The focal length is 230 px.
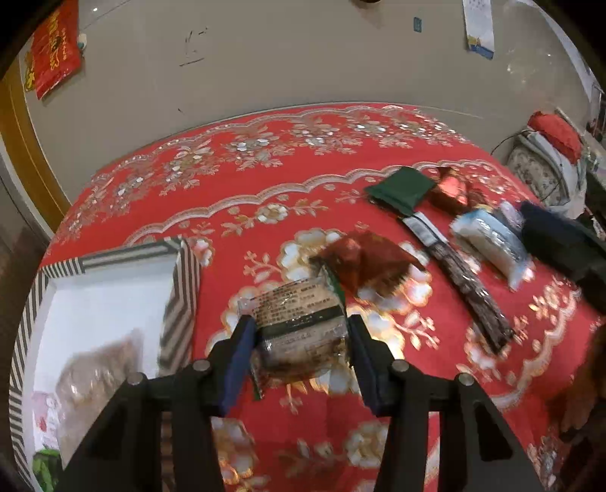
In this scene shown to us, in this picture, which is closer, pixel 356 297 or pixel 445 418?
pixel 445 418

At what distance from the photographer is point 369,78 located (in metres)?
0.426

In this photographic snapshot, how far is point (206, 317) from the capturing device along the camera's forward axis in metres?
0.147

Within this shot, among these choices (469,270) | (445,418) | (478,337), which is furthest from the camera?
(469,270)

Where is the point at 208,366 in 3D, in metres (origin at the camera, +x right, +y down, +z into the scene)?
(-0.033, 0.038, 0.073)

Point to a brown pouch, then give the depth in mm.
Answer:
(371,265), 135 mm

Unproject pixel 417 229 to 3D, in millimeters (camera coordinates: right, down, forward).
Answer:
(101, -26, 178)

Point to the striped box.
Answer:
(182, 295)

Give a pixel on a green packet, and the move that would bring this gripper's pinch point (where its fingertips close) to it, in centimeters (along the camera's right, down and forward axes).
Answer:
(402, 186), offset (10.6, -11.1, 8.3)

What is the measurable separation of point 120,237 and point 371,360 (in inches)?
10.62

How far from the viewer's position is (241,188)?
238 mm

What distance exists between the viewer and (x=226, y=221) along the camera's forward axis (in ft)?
0.677

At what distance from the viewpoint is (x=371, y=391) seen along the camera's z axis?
0.230 feet

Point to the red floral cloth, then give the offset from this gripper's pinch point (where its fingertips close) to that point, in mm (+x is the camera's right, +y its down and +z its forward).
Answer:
(235, 182), offset (-72, -124, 117)

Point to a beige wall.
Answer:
[303,57]

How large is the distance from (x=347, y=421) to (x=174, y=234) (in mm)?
209

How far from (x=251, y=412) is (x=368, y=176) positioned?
0.250 m

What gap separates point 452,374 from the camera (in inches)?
4.42

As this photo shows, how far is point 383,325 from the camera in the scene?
139 mm

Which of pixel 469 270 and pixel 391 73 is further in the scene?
pixel 391 73

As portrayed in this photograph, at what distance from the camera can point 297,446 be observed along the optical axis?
97 mm

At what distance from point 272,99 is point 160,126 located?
0.260 meters

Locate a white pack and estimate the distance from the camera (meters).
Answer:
[489,238], 0.153 meters
